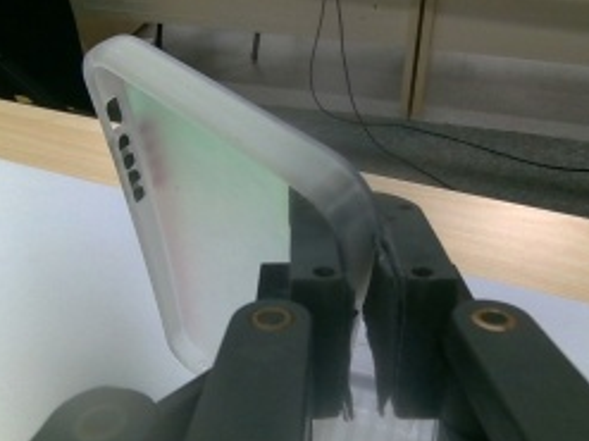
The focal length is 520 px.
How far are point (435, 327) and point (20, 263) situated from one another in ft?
1.205

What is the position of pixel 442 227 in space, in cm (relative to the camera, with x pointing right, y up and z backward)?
(11.6, -0.5, -40.6)

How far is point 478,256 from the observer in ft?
1.263

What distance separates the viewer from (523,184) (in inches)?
55.99

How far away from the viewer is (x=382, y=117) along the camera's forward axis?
1.657 metres

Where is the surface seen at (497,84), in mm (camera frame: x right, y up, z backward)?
(692, 464, -1736)

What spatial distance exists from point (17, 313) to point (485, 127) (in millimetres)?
1519

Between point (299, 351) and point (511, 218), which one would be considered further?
point (511, 218)

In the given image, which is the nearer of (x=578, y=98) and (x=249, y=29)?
(x=249, y=29)

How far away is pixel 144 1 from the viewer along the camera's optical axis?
1540mm

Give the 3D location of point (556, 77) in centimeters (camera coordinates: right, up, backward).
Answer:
(90.2, 49.2, -174.2)

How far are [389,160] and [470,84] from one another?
49.1cm

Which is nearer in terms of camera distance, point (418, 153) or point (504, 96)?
point (418, 153)

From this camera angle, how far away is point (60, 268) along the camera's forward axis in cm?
36.8

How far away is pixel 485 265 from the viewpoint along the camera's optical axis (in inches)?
14.88

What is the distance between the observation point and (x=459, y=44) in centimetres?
136.4

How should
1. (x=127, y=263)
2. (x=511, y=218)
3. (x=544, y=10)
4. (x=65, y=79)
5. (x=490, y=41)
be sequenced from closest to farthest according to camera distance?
(x=127, y=263) < (x=511, y=218) < (x=544, y=10) < (x=490, y=41) < (x=65, y=79)

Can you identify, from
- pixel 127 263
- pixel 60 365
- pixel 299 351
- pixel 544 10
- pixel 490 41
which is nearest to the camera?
pixel 299 351

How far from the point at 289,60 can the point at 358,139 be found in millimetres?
532

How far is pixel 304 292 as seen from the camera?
7.9 centimetres

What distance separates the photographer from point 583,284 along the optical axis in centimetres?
36.2

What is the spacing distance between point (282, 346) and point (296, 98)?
174.2 cm

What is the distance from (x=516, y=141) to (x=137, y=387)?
1.491 metres
